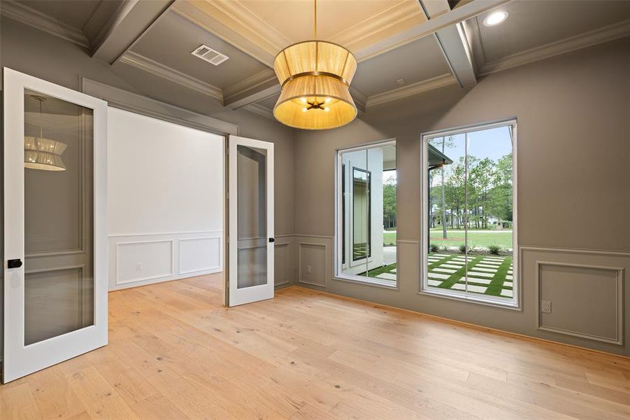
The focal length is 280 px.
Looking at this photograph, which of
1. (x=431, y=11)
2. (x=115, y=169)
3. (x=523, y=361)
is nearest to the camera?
(x=431, y=11)

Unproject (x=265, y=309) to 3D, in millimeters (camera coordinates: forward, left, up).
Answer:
(3818, 672, -1340)

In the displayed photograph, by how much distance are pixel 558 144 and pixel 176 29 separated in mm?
3864

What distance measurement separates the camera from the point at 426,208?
12.4ft

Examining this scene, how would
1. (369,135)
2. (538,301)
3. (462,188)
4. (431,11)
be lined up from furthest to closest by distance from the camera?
(369,135)
(462,188)
(538,301)
(431,11)

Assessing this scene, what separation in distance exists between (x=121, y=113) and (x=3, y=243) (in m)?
3.53

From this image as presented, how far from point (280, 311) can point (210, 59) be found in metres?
3.13

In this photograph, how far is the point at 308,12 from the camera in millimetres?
2398

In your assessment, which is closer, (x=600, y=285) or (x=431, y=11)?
(x=431, y=11)

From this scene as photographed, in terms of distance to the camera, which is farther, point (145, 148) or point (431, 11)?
point (145, 148)

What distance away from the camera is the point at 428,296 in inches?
142

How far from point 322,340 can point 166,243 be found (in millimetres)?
4042

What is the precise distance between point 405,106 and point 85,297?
4.21m

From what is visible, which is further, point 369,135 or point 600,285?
point 369,135

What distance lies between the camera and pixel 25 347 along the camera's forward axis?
221cm

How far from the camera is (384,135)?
13.2 feet

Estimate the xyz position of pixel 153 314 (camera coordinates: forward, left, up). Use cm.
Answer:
(360, 206, -134)

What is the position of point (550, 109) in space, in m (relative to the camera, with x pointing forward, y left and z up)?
(2.89, -2.41, 1.03)

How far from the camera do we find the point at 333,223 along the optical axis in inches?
180

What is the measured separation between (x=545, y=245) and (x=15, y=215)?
4.75 m

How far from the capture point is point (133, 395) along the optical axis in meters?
1.99

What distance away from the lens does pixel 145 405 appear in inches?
74.2

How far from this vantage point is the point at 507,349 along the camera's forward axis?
2.68 m
